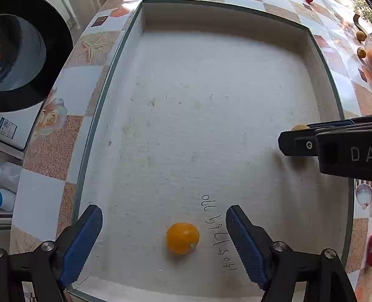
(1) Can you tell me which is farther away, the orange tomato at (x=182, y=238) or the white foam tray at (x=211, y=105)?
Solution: The white foam tray, it's more distant.
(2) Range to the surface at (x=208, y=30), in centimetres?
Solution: About 19.1 centimetres.
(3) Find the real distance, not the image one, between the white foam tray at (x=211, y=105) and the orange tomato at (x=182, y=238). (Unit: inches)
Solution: Roughly 4.2 inches in a straight line.
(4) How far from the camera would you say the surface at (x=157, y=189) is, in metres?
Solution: I'd estimate 0.138 metres.
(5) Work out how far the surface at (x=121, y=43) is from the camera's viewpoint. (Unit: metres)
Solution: Roughly 0.143 metres from the viewpoint.
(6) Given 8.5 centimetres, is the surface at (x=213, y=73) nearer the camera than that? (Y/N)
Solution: N
